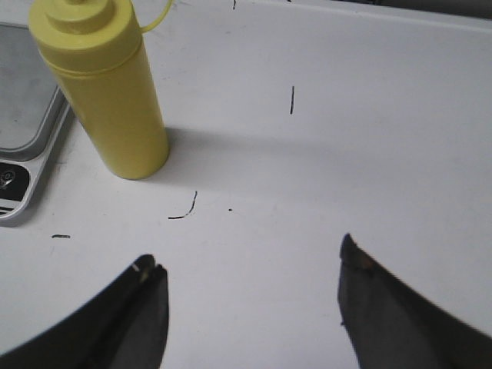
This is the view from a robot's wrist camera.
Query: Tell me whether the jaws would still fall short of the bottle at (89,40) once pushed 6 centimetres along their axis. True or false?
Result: true
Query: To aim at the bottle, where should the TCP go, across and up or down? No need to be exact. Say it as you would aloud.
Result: left nine centimetres, up seven centimetres
